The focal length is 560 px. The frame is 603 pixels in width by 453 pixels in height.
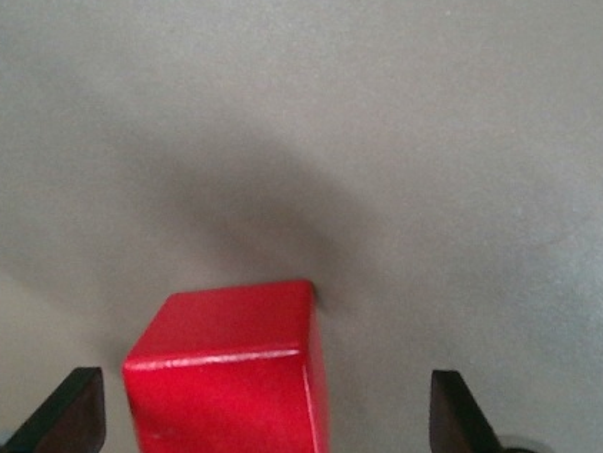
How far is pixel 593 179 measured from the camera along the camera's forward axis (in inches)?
6.88

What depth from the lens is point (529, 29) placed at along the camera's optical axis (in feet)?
0.539

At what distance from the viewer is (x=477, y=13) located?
164 millimetres

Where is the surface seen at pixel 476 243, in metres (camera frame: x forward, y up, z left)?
(0.182, -0.005, -0.057)

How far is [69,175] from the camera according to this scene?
182 millimetres

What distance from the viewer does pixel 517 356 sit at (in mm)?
191

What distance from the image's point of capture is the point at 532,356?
19.1cm

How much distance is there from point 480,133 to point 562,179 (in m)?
0.030

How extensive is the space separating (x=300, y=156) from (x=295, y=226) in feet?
0.076

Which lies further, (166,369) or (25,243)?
(25,243)

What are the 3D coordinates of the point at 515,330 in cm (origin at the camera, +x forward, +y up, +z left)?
(18.9, -3.5, -7.2)

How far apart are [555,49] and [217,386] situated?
0.138 m

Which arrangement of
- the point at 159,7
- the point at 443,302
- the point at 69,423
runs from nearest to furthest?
1. the point at 69,423
2. the point at 159,7
3. the point at 443,302

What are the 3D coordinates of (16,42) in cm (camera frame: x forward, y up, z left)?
(17.2, 5.9, 9.1)

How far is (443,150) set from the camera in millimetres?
175

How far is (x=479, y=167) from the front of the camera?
17.6 cm

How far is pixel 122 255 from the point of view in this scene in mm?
188

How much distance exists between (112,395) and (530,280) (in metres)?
0.151

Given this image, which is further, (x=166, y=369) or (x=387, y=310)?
(x=387, y=310)

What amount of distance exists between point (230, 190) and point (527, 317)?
10.8 centimetres

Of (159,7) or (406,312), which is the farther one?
(406,312)

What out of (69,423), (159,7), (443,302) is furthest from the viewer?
(443,302)

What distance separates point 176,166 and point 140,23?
4.6 centimetres
